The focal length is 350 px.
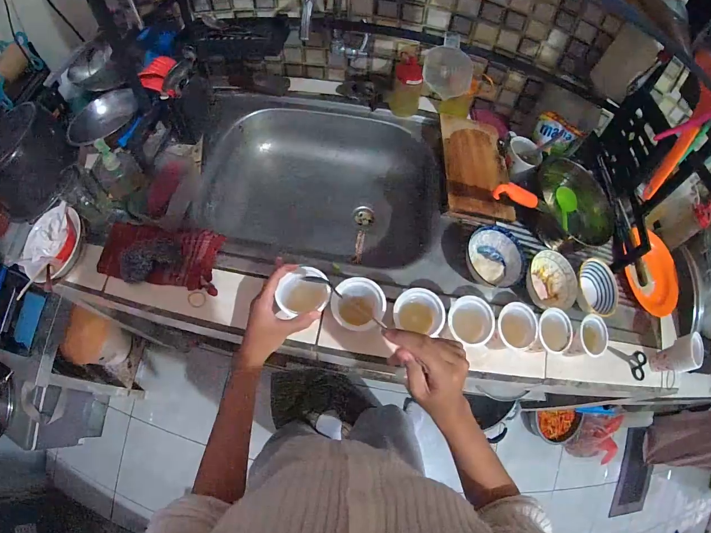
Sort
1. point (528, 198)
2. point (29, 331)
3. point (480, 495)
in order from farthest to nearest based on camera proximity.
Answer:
point (29, 331) > point (528, 198) > point (480, 495)

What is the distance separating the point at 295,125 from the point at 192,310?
0.528 meters

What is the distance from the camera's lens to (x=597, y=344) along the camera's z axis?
0.476m

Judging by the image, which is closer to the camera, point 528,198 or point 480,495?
point 480,495

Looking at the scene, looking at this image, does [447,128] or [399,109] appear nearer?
[447,128]

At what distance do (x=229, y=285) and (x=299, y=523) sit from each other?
377 mm

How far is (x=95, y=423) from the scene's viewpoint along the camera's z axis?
996mm

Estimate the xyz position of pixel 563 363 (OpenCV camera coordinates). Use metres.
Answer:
(0.376, 0.164, 0.515)

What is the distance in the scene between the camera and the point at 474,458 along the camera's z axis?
1.114ft

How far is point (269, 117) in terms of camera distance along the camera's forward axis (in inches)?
30.13

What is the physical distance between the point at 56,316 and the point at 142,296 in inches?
18.00

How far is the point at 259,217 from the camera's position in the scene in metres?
0.747

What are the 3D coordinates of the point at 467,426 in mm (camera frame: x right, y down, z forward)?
(131, 175, 341)

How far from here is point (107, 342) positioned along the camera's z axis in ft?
3.301

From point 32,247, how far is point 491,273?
0.836 m

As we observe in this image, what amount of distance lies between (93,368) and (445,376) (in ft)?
4.390

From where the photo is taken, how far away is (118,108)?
1.708ft

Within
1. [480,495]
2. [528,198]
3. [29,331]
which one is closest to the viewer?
[480,495]

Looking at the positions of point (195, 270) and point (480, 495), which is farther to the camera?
point (195, 270)

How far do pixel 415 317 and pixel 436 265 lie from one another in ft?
0.440

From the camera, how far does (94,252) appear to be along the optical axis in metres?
0.532

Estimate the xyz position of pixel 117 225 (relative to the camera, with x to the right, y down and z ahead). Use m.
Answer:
(-0.418, -0.079, 0.503)

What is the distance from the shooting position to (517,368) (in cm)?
51.7
